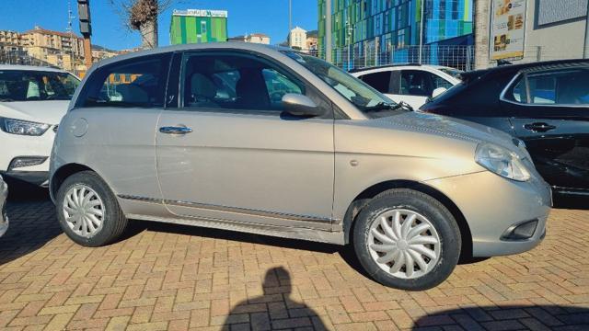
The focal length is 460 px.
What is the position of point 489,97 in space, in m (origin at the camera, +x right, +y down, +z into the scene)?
(2.05, -0.71, 4.89)

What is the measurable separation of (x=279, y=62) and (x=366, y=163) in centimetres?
106

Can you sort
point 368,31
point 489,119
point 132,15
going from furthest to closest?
point 368,31 → point 132,15 → point 489,119

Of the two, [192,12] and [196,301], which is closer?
[196,301]

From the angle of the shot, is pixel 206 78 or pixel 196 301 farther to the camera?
pixel 206 78

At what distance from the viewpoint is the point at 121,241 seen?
4.37 metres

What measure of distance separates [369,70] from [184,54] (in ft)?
19.0

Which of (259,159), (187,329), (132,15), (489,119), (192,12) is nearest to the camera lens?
(187,329)

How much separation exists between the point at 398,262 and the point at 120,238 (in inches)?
104

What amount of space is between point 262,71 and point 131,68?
1.30 metres

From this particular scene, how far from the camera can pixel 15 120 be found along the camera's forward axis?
5703 millimetres

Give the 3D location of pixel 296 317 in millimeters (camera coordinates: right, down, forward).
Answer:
(14, 947, 2887)

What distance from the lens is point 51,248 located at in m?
4.21

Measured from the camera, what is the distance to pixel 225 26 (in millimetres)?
20453

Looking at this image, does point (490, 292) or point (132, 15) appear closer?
point (490, 292)

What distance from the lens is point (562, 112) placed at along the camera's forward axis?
14.9ft

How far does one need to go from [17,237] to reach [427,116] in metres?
4.03

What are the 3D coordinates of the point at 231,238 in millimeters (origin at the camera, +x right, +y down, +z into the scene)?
(-594, 689, 4375)

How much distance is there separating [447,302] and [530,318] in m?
0.48

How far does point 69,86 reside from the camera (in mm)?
7441

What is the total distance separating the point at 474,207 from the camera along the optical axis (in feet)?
9.73

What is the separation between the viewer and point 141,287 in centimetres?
335

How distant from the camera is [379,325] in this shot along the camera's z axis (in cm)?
277
